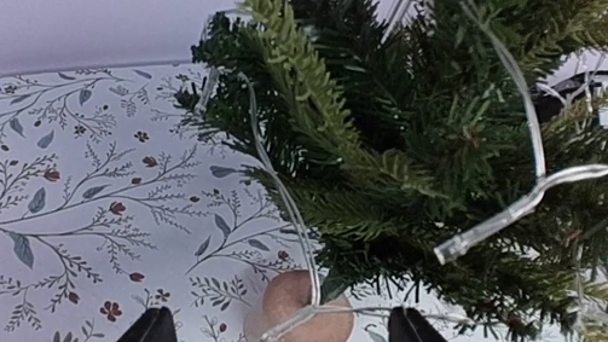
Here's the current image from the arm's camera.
<question>What is the depth gap between the gripper fingertips and the tree, along the approach direction only?</question>
<answer>about 111 mm</answer>
<question>Say whether the arm needs to shift left or right to align with the tree.</question>
<answer>right</answer>
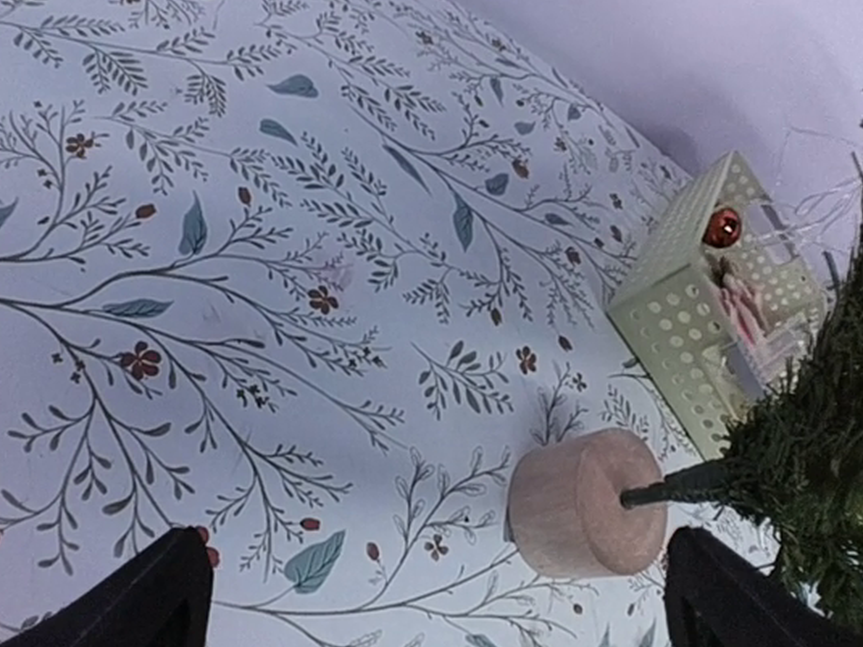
<question>What is the depth gap between the gripper fingertips and the tree, along the approach direction only?</question>
<answer>about 17 mm</answer>
<question>Say whether the arm needs to shift left or right to align with the basket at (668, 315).</question>
<answer>right</answer>
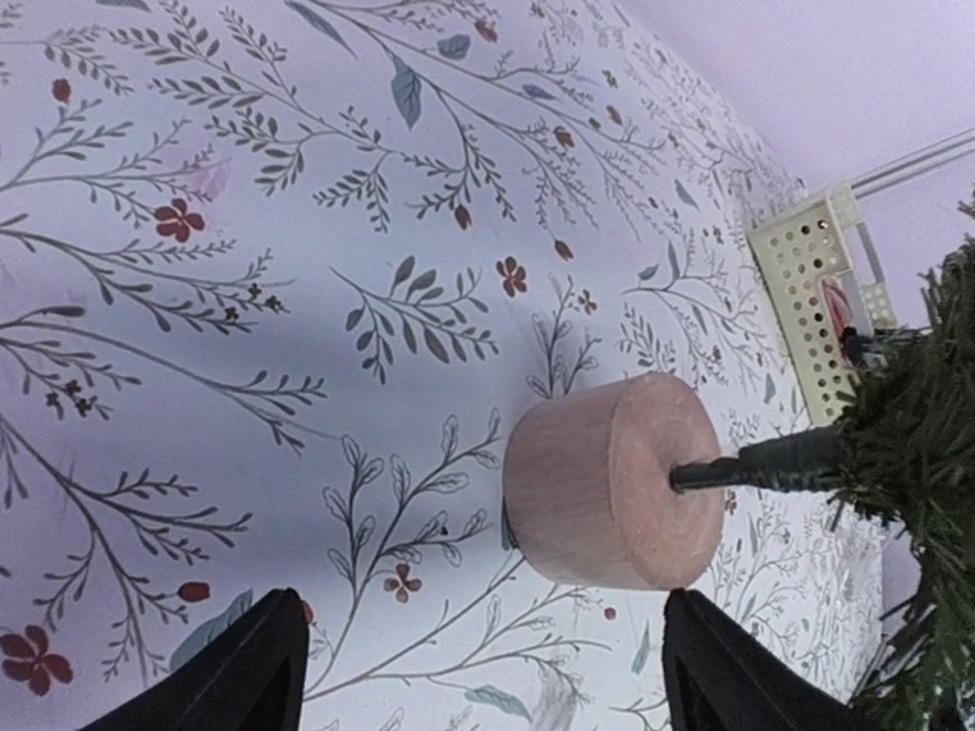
<question>What is the depth gap between the gripper fingertips and the basket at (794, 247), along the approach direction only?</question>
<answer>about 323 mm</answer>
<question>Say whether the arm needs to shift left or right to align with the basket.</question>
<answer>right</answer>
